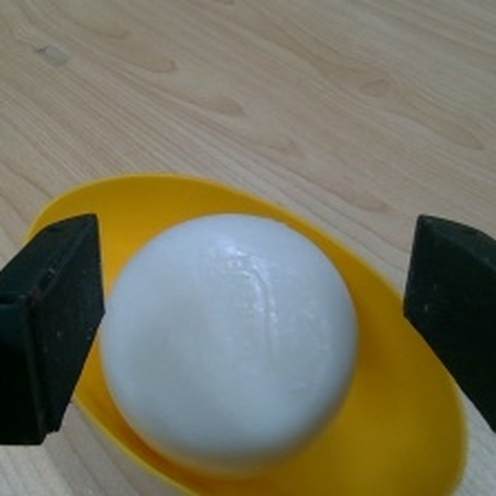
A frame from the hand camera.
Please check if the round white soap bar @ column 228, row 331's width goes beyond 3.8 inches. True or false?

false

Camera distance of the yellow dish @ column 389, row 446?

~11.7 centimeters

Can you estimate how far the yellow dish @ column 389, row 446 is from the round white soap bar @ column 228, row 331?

~5.0 centimeters

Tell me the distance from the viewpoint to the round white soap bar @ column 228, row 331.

~11.2 centimeters

